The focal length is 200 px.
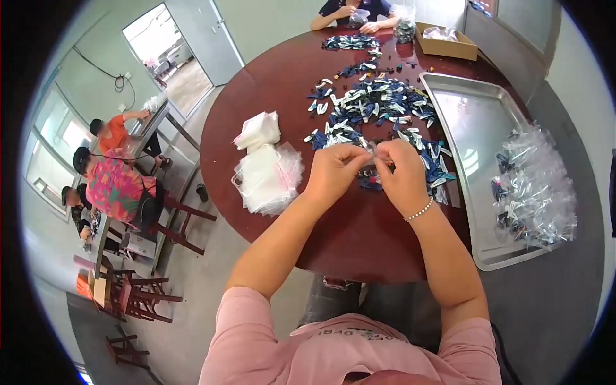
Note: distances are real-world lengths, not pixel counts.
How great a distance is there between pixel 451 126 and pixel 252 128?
22.33 inches

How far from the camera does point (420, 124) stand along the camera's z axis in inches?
18.23

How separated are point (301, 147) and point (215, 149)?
0.915 ft

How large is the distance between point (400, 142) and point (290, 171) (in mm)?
262

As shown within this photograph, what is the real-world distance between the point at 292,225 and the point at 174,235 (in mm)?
1759

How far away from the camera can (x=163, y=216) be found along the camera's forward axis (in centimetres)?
136.7

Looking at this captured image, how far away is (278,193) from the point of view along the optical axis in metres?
0.431

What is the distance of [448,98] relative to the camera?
48.7 centimetres

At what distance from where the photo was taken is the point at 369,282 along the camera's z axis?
62.2 centimetres

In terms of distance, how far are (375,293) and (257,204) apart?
1.586ft

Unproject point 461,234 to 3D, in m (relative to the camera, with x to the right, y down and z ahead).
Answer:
(0.244, 0.074, 0.287)

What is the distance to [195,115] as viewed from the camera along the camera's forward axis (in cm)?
258.4

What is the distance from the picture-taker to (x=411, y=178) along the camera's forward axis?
0.881 ft

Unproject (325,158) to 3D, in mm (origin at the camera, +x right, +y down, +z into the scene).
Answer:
(1, -52, 292)

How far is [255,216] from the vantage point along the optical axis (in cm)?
43.1

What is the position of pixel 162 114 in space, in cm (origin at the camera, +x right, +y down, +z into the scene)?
(-135.7, -65.7, 112.7)

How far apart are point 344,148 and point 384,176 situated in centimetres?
7.6

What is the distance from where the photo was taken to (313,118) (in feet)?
1.752
